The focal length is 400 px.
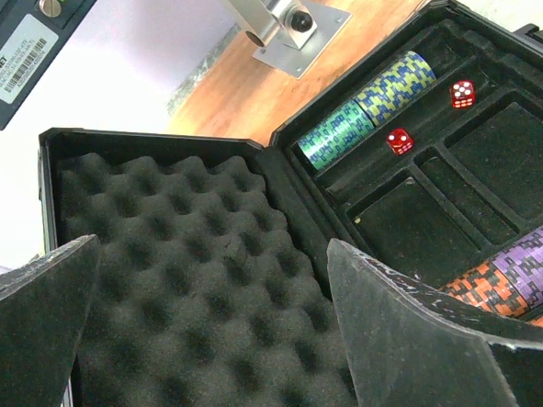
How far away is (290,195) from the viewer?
375 mm

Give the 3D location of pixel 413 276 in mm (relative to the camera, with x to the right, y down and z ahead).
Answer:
(116, 60, 342)

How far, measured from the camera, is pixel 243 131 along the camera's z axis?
0.496 meters

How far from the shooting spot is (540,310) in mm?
276

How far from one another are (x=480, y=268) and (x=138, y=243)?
0.246m

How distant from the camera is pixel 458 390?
0.069m

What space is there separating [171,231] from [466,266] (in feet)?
0.760

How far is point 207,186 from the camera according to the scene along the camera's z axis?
0.367 m

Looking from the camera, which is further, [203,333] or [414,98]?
[414,98]

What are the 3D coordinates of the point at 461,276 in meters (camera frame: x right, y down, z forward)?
(0.136, 0.053, 0.302)

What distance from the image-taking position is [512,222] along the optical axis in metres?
0.314

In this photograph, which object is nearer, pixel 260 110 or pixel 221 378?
pixel 221 378

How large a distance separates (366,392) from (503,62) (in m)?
0.327

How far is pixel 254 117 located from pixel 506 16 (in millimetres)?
273

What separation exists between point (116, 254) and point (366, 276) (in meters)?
0.210

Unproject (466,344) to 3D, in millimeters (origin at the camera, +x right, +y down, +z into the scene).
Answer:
(31, 23, 67)

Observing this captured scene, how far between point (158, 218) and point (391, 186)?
8.39 inches

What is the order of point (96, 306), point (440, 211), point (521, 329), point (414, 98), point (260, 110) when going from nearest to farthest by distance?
1. point (521, 329)
2. point (96, 306)
3. point (440, 211)
4. point (414, 98)
5. point (260, 110)

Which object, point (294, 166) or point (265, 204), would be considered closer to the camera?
point (265, 204)

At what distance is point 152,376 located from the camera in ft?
0.728

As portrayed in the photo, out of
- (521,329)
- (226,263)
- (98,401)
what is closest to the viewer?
(521,329)

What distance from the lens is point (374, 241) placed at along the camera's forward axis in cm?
37.1

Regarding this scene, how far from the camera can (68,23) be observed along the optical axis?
216 mm
